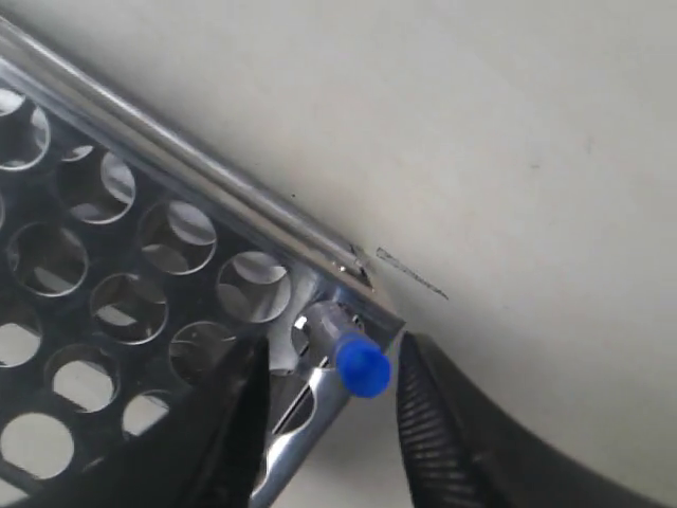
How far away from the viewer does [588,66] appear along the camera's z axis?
23.3 cm

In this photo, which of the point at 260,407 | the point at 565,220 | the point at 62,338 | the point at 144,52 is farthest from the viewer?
the point at 565,220

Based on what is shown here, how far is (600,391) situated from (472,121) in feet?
0.489

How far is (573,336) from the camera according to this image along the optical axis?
10.06 inches

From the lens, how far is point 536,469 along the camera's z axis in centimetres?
6.9

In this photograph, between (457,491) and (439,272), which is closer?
(457,491)

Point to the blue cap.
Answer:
(365, 366)

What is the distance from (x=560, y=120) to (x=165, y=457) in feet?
0.731

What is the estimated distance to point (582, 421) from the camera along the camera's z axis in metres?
0.264

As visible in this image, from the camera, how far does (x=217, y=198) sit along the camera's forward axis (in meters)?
0.150

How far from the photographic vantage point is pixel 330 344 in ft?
0.460

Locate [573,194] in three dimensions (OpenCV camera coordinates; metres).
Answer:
(0.109, -0.018, 0.243)

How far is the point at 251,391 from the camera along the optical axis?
0.314 feet

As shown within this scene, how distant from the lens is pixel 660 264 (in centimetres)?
25.1

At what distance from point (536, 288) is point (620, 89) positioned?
97 millimetres

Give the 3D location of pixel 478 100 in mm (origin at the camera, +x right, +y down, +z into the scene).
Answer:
(63, -59, 233)

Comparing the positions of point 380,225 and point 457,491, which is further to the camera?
point 380,225

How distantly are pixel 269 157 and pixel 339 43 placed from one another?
0.188 ft
